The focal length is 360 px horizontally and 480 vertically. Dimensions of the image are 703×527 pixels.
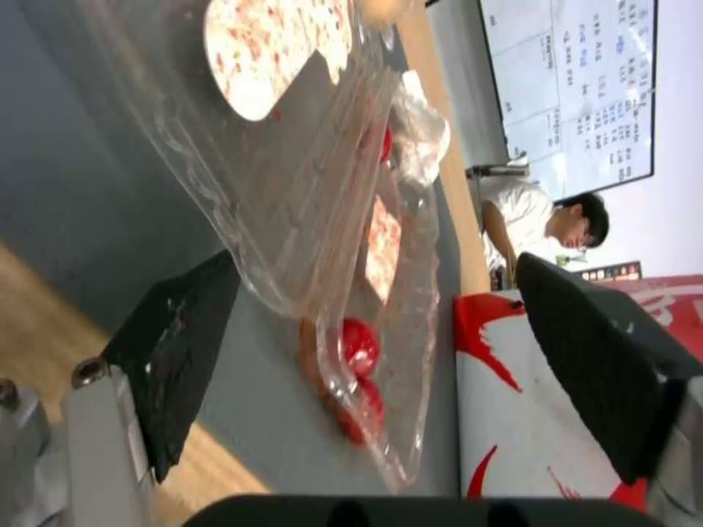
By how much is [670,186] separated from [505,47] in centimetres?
152.1

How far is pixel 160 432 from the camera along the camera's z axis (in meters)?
0.077

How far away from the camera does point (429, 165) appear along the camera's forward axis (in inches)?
12.63

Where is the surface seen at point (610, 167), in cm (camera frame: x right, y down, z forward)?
(201.1, -56.6, 272.4)

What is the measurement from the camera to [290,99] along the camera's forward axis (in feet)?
0.615

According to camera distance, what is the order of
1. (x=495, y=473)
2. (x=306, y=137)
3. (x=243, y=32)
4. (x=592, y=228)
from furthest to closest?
(x=592, y=228) → (x=495, y=473) → (x=306, y=137) → (x=243, y=32)

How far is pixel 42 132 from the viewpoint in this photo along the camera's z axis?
8.9cm

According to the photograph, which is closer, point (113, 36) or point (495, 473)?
point (113, 36)

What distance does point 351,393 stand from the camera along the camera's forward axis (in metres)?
0.156

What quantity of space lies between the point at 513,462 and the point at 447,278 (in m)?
0.187

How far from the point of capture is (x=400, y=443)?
0.618 feet

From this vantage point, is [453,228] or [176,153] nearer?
[176,153]

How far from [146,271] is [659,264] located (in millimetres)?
3983

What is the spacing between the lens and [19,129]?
8.5cm

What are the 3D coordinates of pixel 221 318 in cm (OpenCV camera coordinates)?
(-4.0, 1.2, 10.9)

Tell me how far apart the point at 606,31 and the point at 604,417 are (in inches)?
115.94

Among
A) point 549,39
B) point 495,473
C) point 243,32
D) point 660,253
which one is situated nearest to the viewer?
point 243,32

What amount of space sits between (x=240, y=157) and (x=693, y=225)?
12.530 feet

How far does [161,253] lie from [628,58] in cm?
308.3

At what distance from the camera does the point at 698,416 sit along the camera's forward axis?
0.067 m

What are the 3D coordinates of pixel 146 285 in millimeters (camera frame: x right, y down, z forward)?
(-63, 5, 107)

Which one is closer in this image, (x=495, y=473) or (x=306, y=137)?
(x=306, y=137)

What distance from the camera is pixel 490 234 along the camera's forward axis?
1946 millimetres
